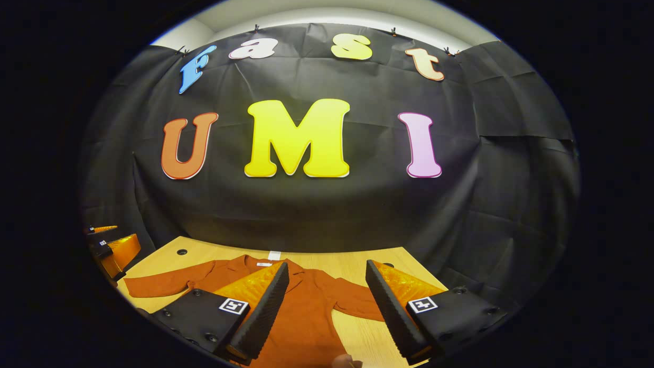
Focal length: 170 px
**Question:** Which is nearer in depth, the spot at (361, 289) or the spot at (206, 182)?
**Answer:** spot at (361, 289)

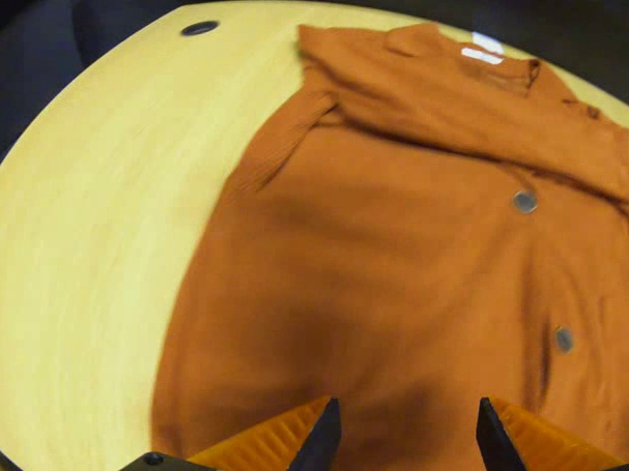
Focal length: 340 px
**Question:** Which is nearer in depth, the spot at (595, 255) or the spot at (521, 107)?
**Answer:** spot at (595, 255)

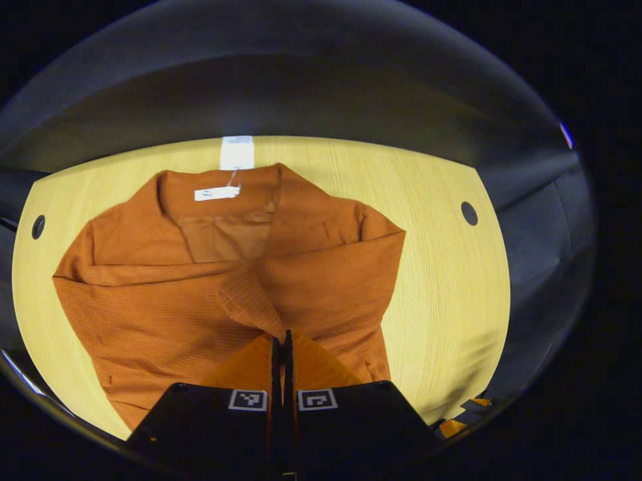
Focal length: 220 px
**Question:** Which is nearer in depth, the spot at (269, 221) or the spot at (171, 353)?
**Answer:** spot at (171, 353)

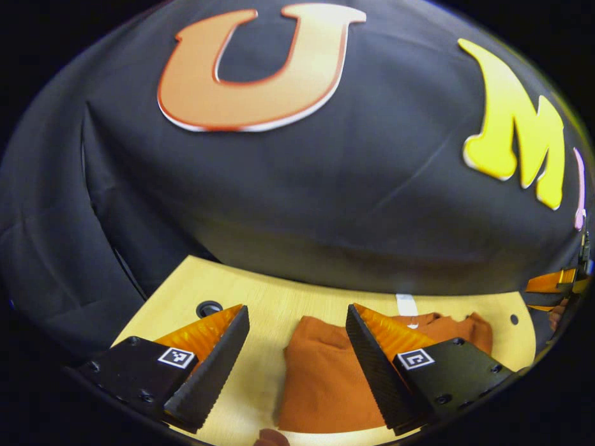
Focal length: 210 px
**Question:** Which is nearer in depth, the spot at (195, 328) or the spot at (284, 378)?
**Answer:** spot at (195, 328)

